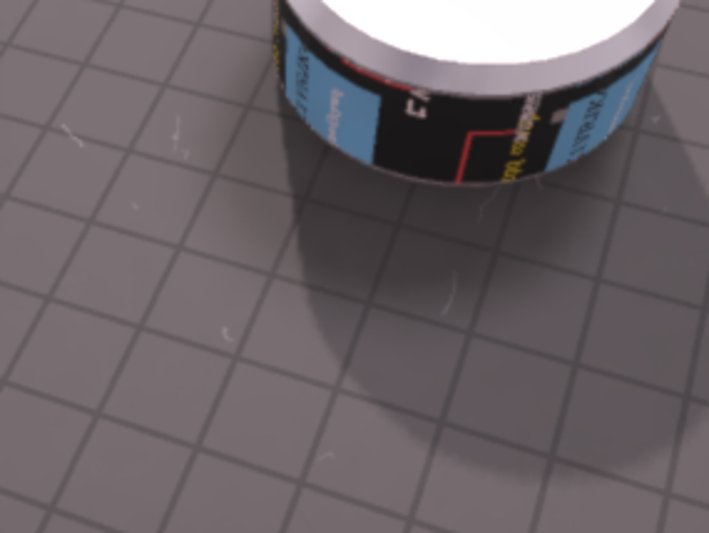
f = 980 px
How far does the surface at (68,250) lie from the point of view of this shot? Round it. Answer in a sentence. The depth of the surface at (68,250) is 21 cm.
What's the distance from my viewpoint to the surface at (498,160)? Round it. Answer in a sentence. The estimated depth of the surface at (498,160) from the camera is 21 cm.
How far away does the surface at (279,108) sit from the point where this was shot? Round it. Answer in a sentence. The surface at (279,108) is at a depth of 23 cm.
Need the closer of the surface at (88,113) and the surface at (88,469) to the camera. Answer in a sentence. Comparing the surface at (88,113) with the surface at (88,469), the nearer to the camera is the surface at (88,469).
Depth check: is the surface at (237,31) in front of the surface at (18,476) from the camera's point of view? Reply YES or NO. NO.
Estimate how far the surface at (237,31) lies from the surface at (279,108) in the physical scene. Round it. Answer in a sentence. The direct distance between the surface at (279,108) and the surface at (237,31) works out to 3 cm.
